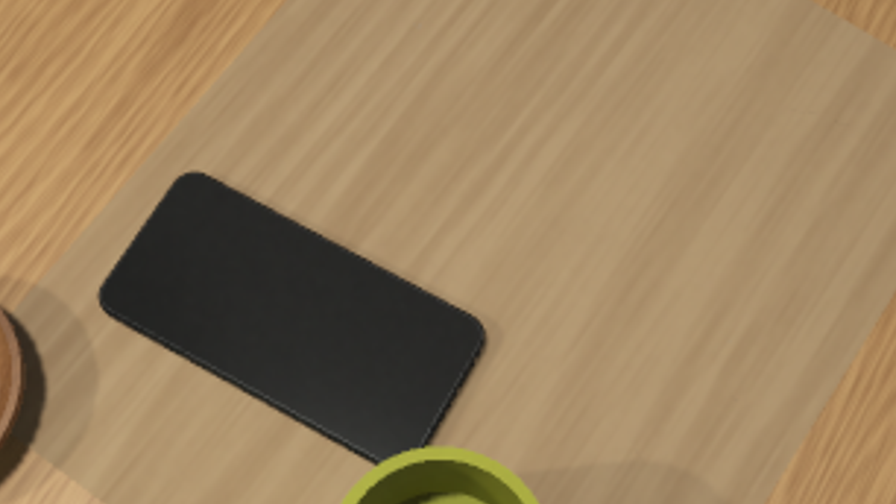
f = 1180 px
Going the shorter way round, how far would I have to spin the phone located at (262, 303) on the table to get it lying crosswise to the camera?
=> 29°
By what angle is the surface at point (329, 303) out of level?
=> 0°
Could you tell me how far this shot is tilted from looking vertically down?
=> 22°
